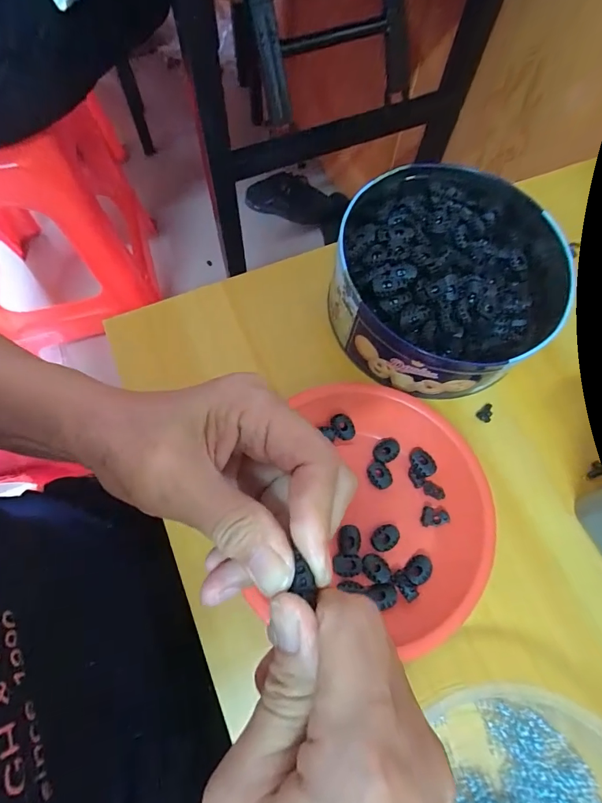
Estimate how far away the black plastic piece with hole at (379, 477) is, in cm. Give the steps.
Opposite edges: (379, 462), (379, 490)
True size ~ 2.2 cm
Size in the image = 490 - 462 = 28 px
Focal length ~ 410 px
Distance = focal length * true size / size in the image = 410 * 2.2 / 28 = 32.2 cm
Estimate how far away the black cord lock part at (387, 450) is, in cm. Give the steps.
Opposite edges: (372, 450), (399, 450)
True size ~ 2.2 cm
Size in the image = 399 - 372 = 27 px
Distance = focal length * true size / size in the image = 410 * 2.2 / 27 = 33.4 cm
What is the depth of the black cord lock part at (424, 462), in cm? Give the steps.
Opposite edges: (422, 449), (422, 476)
True size ~ 2.2 cm
Size in the image = 476 - 449 = 27 px
Distance = focal length * true size / size in the image = 410 * 2.2 / 27 = 33.4 cm
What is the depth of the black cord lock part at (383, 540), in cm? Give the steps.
Opposite edges: (370, 538), (399, 538)
True size ~ 2.2 cm
Size in the image = 399 - 370 = 29 px
Distance = focal length * true size / size in the image = 410 * 2.2 / 29 = 31.1 cm
